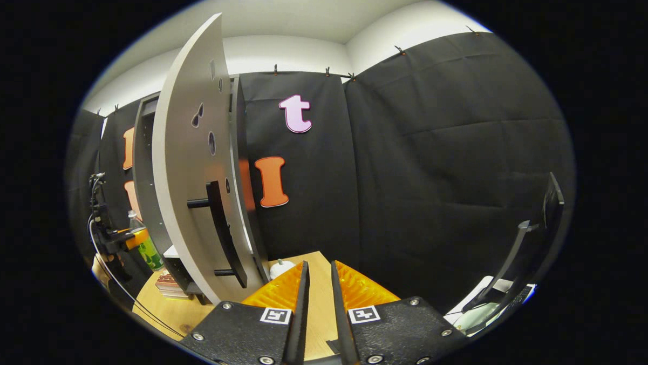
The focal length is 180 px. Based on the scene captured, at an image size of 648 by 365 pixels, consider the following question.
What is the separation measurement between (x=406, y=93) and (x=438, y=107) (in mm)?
78

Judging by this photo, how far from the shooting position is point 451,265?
20.7 cm

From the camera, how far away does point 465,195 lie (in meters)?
0.20

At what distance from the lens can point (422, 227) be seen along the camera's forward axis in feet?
0.87

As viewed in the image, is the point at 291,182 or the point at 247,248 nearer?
the point at 247,248

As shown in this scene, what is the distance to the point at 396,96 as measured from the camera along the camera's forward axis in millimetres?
278

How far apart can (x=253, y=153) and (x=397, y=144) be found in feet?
0.93

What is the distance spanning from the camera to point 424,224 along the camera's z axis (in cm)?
26.2

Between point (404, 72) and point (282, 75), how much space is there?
0.28 m

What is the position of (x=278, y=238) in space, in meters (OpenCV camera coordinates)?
(-0.099, 0.139, 0.347)

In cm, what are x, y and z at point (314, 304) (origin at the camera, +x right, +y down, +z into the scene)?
(-1.2, 19.5, 18.5)

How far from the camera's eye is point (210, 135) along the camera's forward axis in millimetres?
82

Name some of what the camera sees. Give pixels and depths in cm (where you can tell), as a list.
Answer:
- monitor (538, 229)
- cabinet door (198, 175): 6.0 cm
- wooden tabletop (316, 288): 22.2 cm
- bottle (146, 245)
- door handle (224, 235)

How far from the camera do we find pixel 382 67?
28.8 cm

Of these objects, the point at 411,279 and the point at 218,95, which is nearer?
the point at 218,95

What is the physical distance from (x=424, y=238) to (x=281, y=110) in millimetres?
409

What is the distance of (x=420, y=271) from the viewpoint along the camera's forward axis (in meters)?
0.26

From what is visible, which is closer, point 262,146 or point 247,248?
point 247,248
